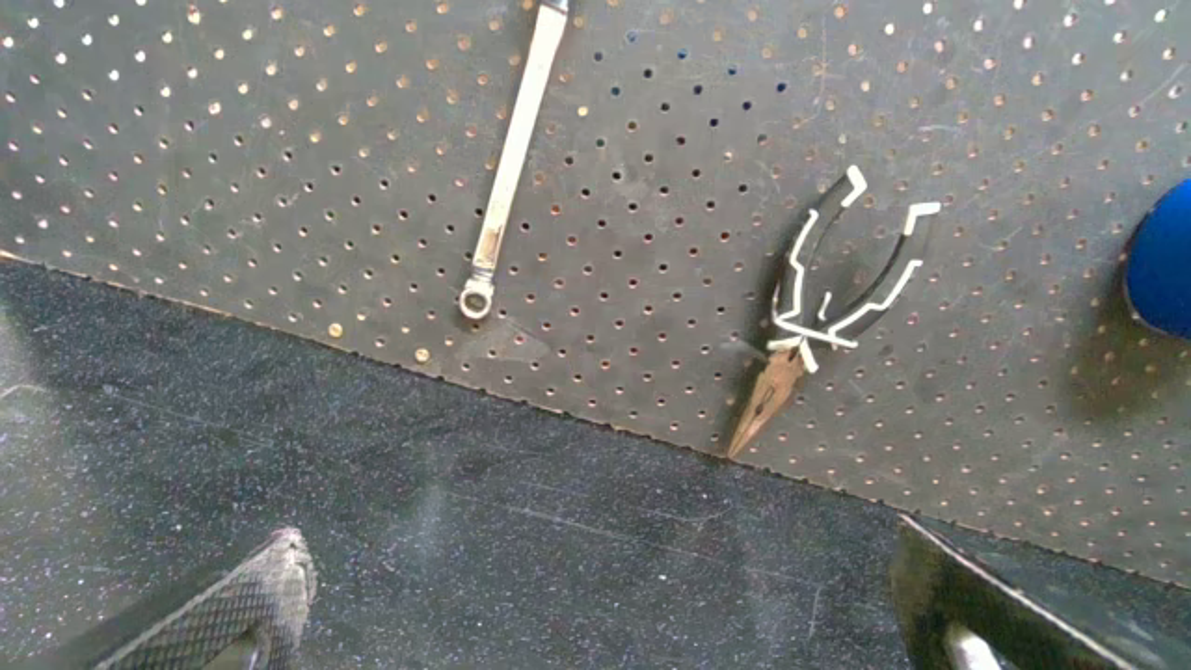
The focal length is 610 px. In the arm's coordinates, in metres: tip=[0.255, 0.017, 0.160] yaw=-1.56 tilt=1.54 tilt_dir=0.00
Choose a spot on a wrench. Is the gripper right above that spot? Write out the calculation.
Wrench: at (507, 170)
Going straight down, the gripper lands: below the picture
Gap right in the picture: about -0.053 m
Gap up in the picture: about 0.248 m
Picture right, in the arm's axes = (cos(yaw), sin(yaw)) = (cos(-1.56), sin(-1.56)) = (0.011, -1.000)
Picture up, in the arm's axes = (-sin(yaw), cos(yaw)) = (1.000, 0.011)
Move = gap right * picture right + gap up * picture up = -0.053 * (0.011, -1.000) + 0.248 * (1.000, 0.011) = (0.247, 0.056) m
Goal = tip + move = (0.255, 0.017) + (0.247, 0.056) = (0.502, 0.073) m
Length of the move = sqrt(0.247^2 + 0.056^2) = 0.253 m
Lined up (within 0.02 m)? 0.253 >= 0.02, so no
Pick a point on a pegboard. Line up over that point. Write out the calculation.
Pegboard: at (226, 187)
Going straight down, the gripper lands: below the picture
Gap right in the picture: about -0.199 m
Gap up in the picture: about 0.248 m
Picture right, in the arm's axes = (cos(yaw), sin(yaw)) = (cos(-1.56), sin(-1.56)) = (0.011, -1.000)
Picture up, in the arm's axes = (-sin(yaw), cos(yaw)) = (1.000, 0.011)
Move = gap right * picture right + gap up * picture up = -0.199 * (0.011, -1.000) + 0.248 * (1.000, 0.011) = (0.246, 0.202) m
Goal = tip + move = (0.255, 0.017) + (0.246, 0.202) = (0.501, 0.219) m
Length of the move = sqrt(0.246^2 + 0.202^2) = 0.318 m
Lined up before the move (within 0.02 m)? 0.318 >= 0.02, so no
